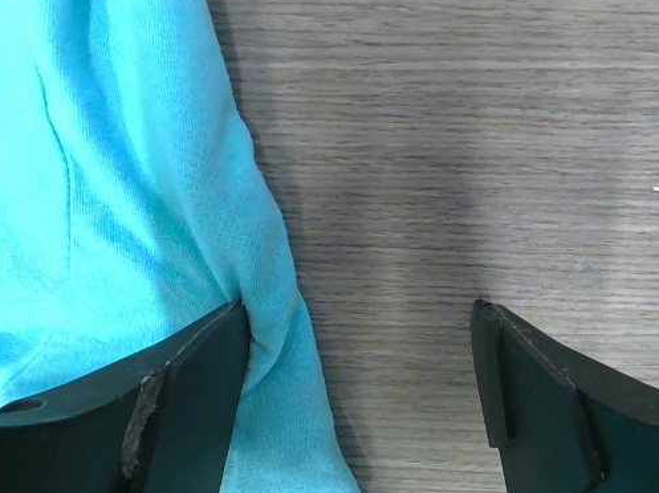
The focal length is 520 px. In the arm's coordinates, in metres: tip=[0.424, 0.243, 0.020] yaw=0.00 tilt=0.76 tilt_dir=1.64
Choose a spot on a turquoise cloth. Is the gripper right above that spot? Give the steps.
Turquoise cloth: at (109, 207)
Going straight down, the gripper lands at: (360, 316)
Gap right in the picture: about -0.064 m
Gap up in the picture: about 0.032 m
Picture right, in the arm's axes = (cos(yaw), sin(yaw)) = (cos(0.00), sin(0.00)) = (1.000, 0.000)
Picture up, in the arm's axes = (-sin(yaw), cos(yaw)) = (0.000, 1.000)
Move = gap right * picture right + gap up * picture up = -0.064 * (1.000, 0.000) + 0.032 * (0.000, 1.000) = (-0.064, 0.032) m
New position = tip + move = (0.424, 0.243) + (-0.064, 0.032) = (0.360, 0.275) m
Distance to move = sqrt((-0.064)^2 + 0.032^2) = 0.072 m
Lined up (within 0.02 m)? 0.072 >= 0.02, so no
